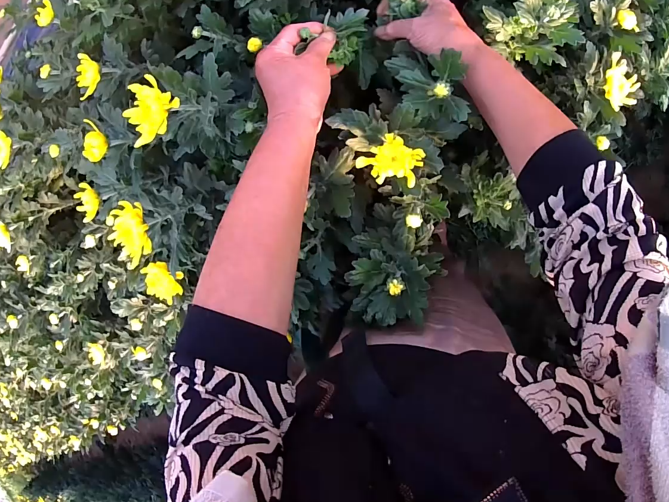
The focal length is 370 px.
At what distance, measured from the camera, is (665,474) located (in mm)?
91

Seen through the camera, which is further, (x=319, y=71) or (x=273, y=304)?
(x=319, y=71)

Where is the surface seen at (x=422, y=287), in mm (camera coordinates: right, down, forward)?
(94, 39, 386)

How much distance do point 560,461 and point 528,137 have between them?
258mm

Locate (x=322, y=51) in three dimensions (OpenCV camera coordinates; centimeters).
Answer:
(-1.7, -20.1, 33.2)

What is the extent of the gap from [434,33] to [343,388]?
363 mm

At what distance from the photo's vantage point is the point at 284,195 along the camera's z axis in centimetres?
30.4

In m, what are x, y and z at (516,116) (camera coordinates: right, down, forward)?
(0.158, -0.125, 0.286)

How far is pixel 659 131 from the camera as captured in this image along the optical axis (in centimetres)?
80.4

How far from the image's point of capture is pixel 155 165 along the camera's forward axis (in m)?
0.474

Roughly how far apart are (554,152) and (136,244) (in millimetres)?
432

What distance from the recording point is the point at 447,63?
0.306 meters

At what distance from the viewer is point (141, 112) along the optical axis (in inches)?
12.53

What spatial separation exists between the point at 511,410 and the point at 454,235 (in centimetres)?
97.9

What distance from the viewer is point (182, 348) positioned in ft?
0.819

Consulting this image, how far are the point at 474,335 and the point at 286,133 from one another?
1.042ft

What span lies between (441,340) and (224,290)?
0.823ft

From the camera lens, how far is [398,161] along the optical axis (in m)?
0.308

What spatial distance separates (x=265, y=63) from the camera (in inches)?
12.67
